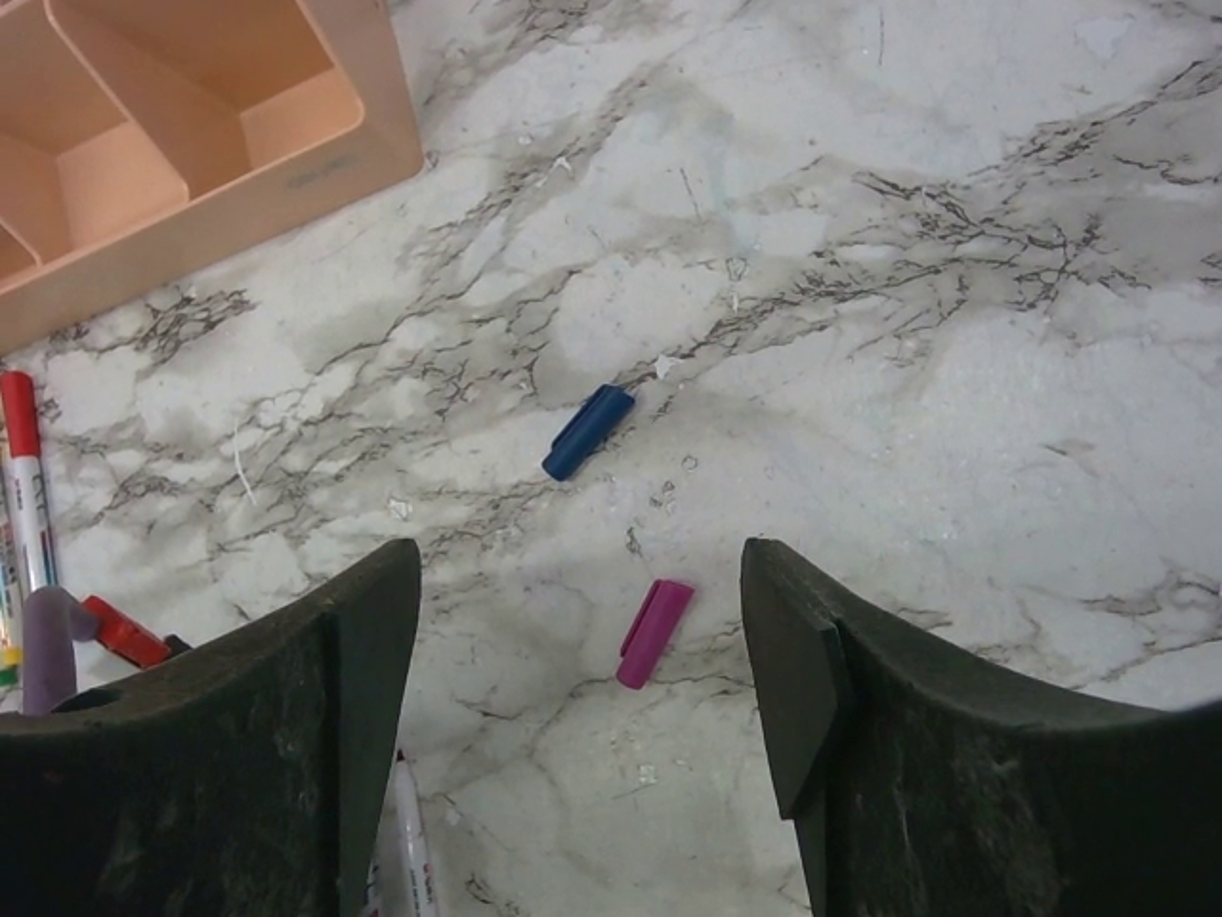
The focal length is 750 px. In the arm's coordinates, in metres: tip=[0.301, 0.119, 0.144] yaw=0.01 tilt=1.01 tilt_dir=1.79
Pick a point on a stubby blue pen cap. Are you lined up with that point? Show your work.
Stubby blue pen cap: pixel (608, 405)
Going straight down, the gripper lands at: (703, 544)
Error right in the picture ≈ -0.031 m
Error up in the picture ≈ 0.049 m
Picture right, in the arm's axes = (cos(yaw), sin(yaw)) = (cos(0.01), sin(0.01)) = (1.000, 0.010)
Picture up, in the arm's axes = (-sin(yaw), cos(yaw)) = (-0.010, 1.000)
Move = error right · picture right + error up · picture up = -0.031 · (1.000, 0.010) + 0.049 · (-0.010, 1.000) = (-0.031, 0.049) m
Goal = tip + move = (0.301, 0.119) + (-0.031, 0.049) = (0.270, 0.168) m
Distance to move = √((-0.031)² + 0.049²) = 0.058 m
Lined up (within 0.02 m)? 0.058 ≥ 0.02, so no
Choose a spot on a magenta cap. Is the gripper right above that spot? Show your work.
Magenta cap: pixel (669, 600)
Going straight down, the gripper lands at: (703, 544)
Error right in the picture ≈ -0.010 m
Error up in the picture ≈ -0.020 m
Picture right, in the arm's axes = (cos(yaw), sin(yaw)) = (cos(0.01), sin(0.01)) = (1.000, 0.010)
Picture up, in the arm's axes = (-sin(yaw), cos(yaw)) = (-0.010, 1.000)
Move = error right · picture right + error up · picture up = -0.010 · (1.000, 0.010) + (-0.020) · (-0.010, 1.000) = (-0.010, -0.020) m
Goal = tip + move = (0.301, 0.119) + (-0.010, -0.020) = (0.291, 0.099) m
Distance to move = √((-0.010)² + (-0.020)²) = 0.022 m
Lined up (within 0.02 m)? 0.022 ≥ 0.02, so no
